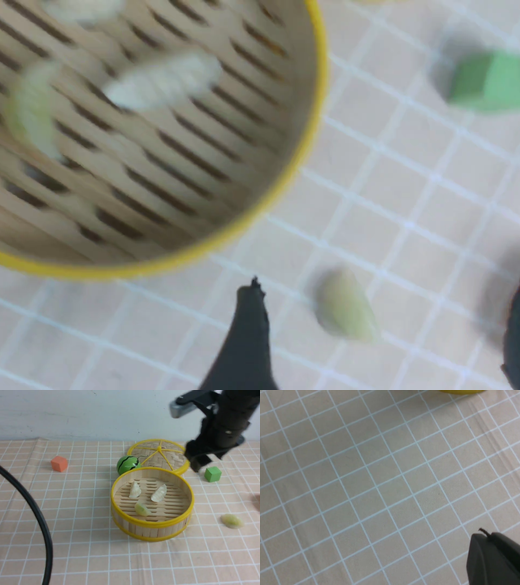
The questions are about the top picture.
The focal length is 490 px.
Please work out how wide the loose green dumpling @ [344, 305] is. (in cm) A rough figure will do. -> 4 cm.
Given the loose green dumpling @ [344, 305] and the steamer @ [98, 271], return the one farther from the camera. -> The loose green dumpling.
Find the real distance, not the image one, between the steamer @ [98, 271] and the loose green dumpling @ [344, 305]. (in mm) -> 170 mm.
